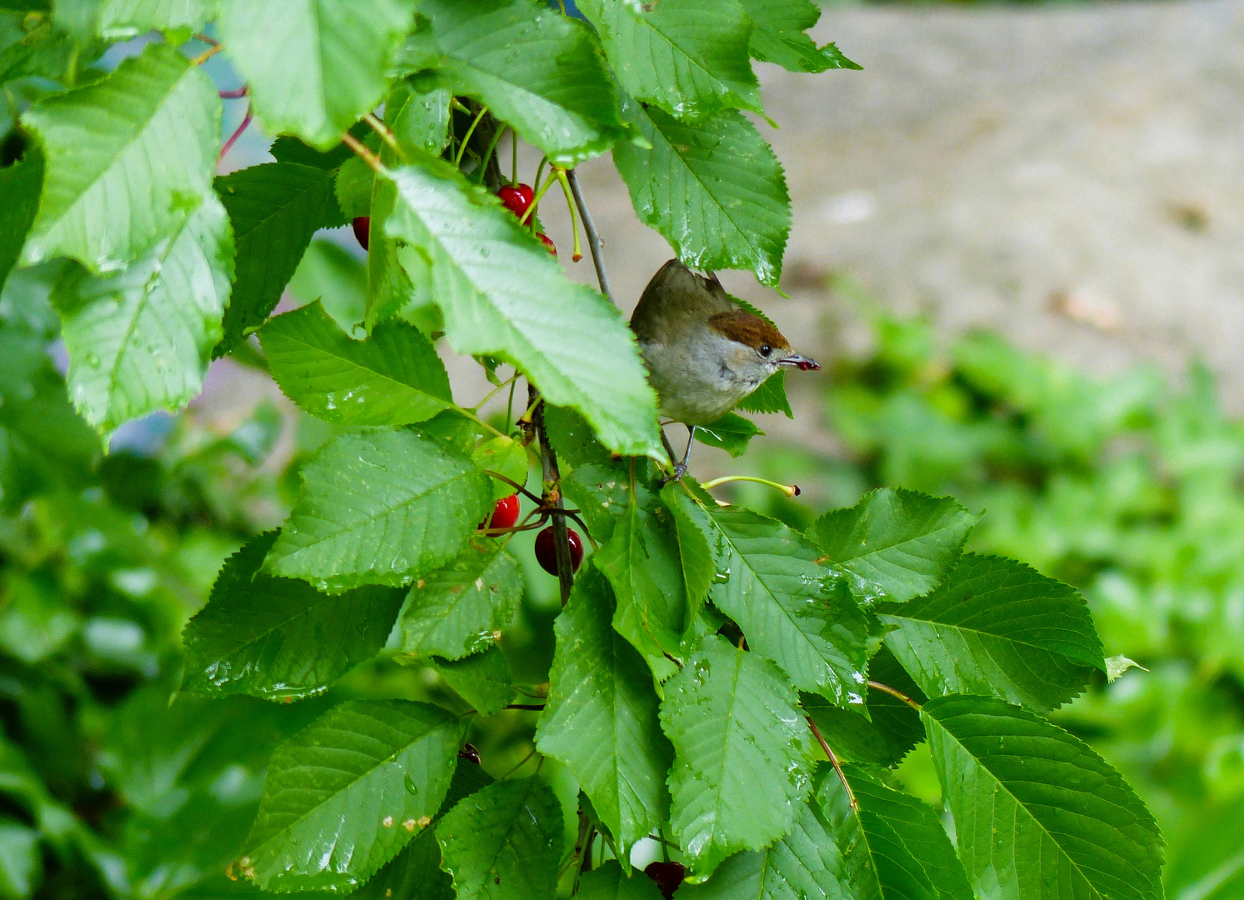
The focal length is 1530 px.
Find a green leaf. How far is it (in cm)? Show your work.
Location: (524, 307)
Edge pixels: (392, 174), (663, 453)
Size in the image = √((663 - 392)² + (453 - 174)²) = 389 px
Physical size ≈ 10.4 cm
Depth = focal length × physical size / size in the image = 1530 × 10.4 / 389 = 40.9 cm
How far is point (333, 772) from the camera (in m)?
0.47
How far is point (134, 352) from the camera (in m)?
0.41
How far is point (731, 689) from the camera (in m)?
0.46
